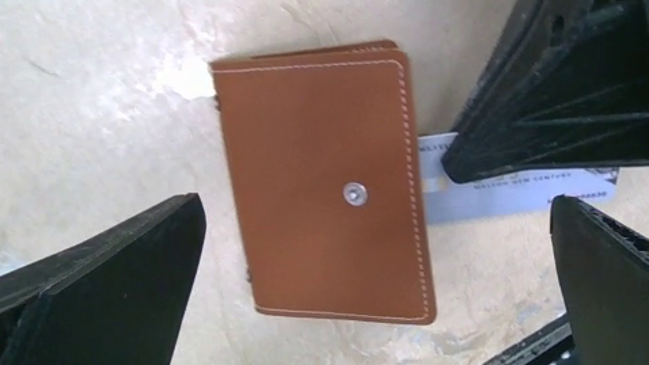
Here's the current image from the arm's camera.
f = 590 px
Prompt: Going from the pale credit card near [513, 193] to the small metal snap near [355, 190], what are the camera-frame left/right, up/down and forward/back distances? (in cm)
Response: left 6.4 cm, up 0.4 cm, back 2.3 cm

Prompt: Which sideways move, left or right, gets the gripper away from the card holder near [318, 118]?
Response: right

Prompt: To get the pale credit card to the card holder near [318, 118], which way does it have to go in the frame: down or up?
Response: up

